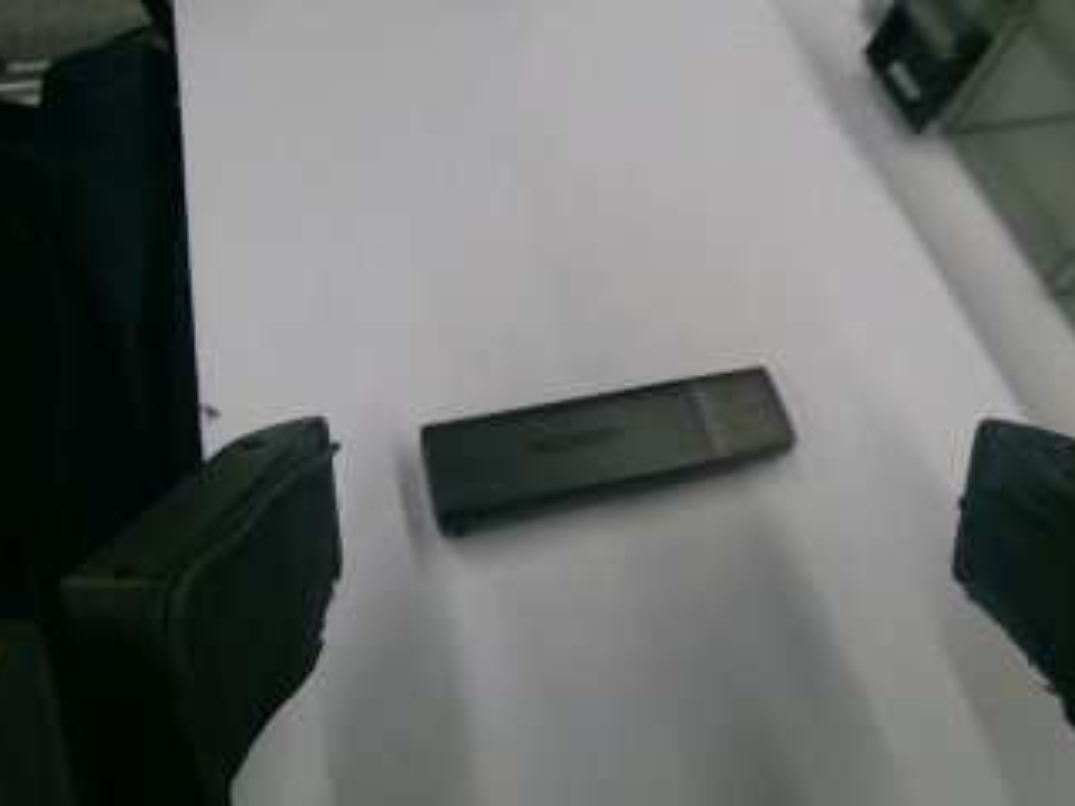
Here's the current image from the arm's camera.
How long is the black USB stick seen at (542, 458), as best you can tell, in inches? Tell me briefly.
Lengthwise, the black USB stick seen at (542, 458) comes in at around 2.4 inches.
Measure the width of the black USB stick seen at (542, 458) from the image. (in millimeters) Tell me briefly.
The width of the black USB stick seen at (542, 458) is 16 millimeters.
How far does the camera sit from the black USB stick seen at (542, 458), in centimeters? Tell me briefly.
The black USB stick seen at (542, 458) sits 11.6 centimeters from the camera.
